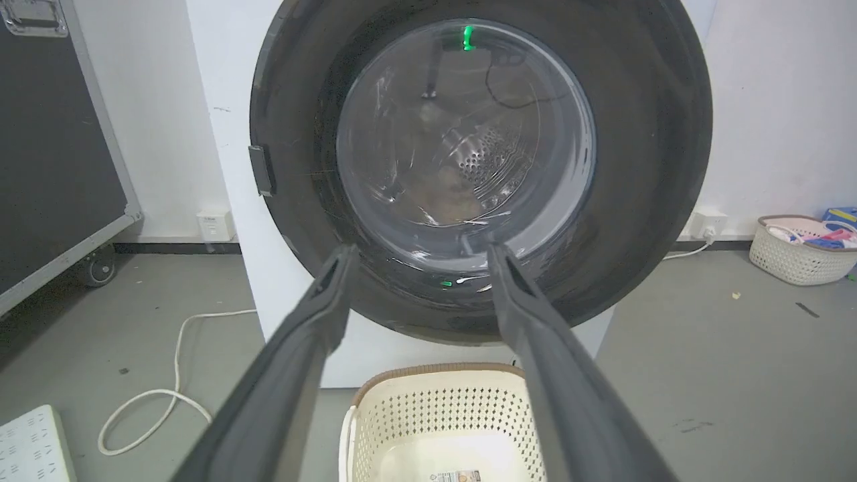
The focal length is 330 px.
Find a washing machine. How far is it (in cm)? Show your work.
Location: (438, 126)
Edge pixels: (228, 193), (697, 193)
Apparent span = 697 − 228 = 469 px
Physical span ≈ 57.2 cm
Distance from the camera = focal length × physical span ÷ apparent span = 330 × 57.2 ÷ 469 = 40.2 cm
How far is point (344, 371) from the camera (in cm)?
61.2
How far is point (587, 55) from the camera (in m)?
0.35
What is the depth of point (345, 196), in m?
0.46
